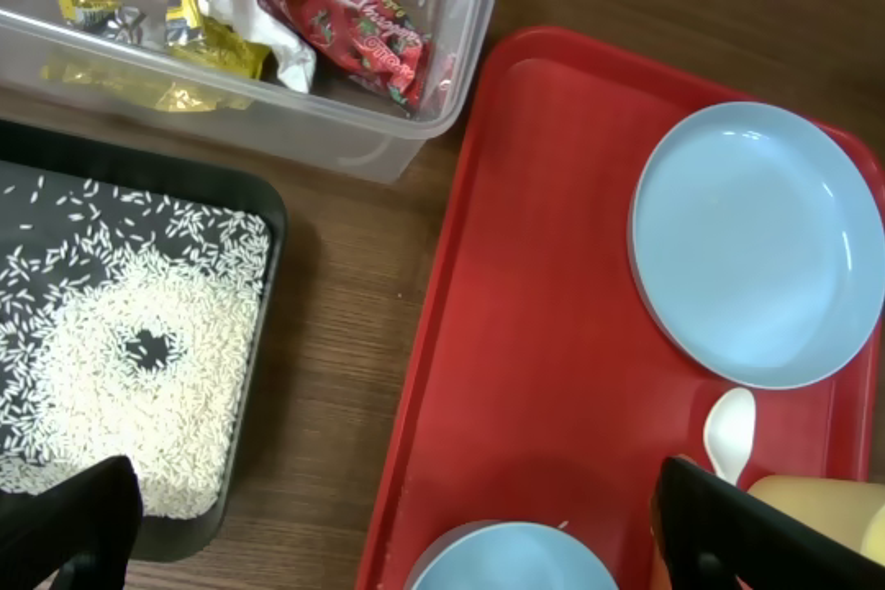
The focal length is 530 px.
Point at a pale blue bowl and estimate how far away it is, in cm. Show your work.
Location: (492, 556)
Endpoints: (423, 555), (594, 555)
Size in pixels = 594 - 423 = 171 px
True size ≈ 8.6 cm
Distance from the camera = focal length * true size / size in pixels = 530 * 8.6 / 171 = 26.7 cm
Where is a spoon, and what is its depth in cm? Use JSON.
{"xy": [733, 415], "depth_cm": 32.4}
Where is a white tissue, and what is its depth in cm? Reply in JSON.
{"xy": [299, 54], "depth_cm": 29.3}
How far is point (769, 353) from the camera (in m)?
0.343
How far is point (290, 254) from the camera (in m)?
0.305
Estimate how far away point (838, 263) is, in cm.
35.8
